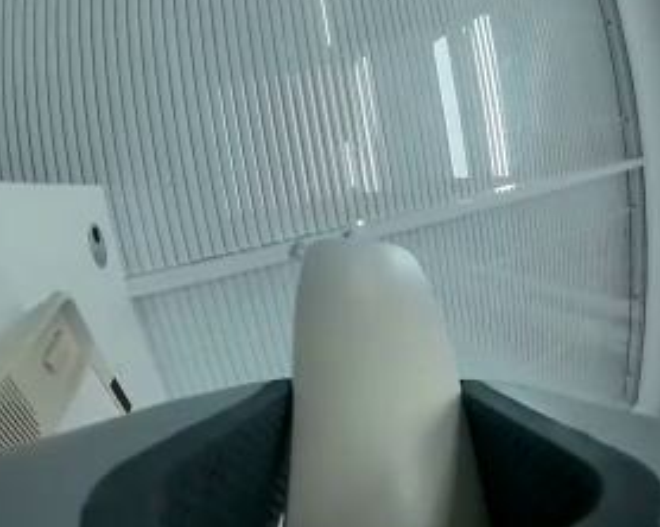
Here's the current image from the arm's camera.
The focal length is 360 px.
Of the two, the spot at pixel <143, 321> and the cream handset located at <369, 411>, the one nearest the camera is the cream handset located at <369, 411>.
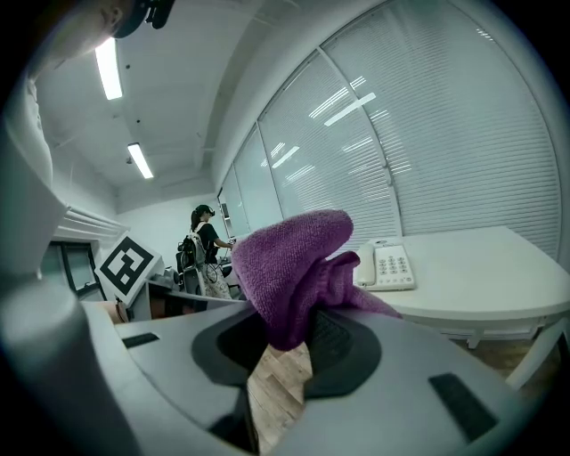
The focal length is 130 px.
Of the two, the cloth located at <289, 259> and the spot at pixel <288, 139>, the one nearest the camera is the cloth located at <289, 259>.
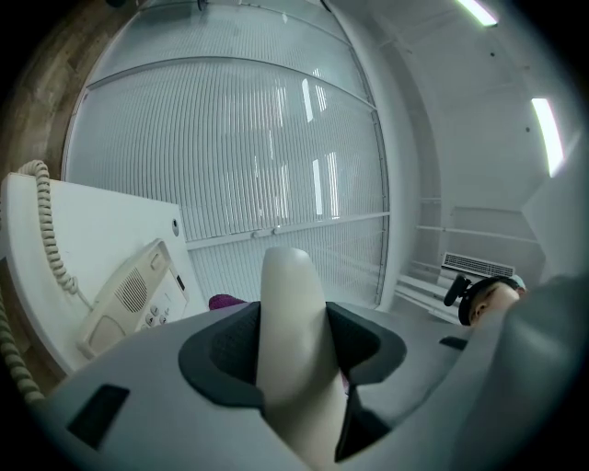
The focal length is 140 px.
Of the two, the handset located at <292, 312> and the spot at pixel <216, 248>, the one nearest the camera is the handset located at <292, 312>.
